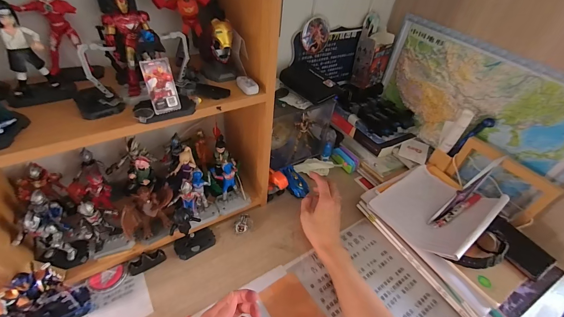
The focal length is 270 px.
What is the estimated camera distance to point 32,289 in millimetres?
336

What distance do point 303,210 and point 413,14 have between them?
0.515m

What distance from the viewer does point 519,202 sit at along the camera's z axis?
554 mm

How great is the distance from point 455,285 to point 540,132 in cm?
32.3

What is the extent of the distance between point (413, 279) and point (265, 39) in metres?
0.459

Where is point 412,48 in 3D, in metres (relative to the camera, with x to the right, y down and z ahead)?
(0.308, -0.260, 0.641)

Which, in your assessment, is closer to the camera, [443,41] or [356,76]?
[443,41]

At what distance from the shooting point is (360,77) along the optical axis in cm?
69.0

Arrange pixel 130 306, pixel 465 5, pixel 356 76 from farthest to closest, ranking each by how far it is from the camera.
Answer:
pixel 356 76, pixel 465 5, pixel 130 306

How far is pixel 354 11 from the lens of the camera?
604mm

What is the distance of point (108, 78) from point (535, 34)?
69.9 centimetres

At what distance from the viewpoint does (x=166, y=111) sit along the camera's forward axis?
319mm

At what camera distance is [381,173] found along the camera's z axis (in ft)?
2.010

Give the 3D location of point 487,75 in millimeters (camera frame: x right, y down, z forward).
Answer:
(407, -164, 536)

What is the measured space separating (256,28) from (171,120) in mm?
161

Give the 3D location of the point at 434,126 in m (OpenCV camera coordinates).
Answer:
(0.367, -0.076, 0.652)

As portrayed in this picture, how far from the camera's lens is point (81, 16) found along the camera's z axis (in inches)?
14.20

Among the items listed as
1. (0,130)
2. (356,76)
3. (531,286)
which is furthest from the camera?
(356,76)

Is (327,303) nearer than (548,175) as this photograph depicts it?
Yes

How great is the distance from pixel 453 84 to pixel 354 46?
0.238 m

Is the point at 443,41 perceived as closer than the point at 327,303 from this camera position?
No

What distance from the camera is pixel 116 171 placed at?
525mm

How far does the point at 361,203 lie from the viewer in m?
0.556
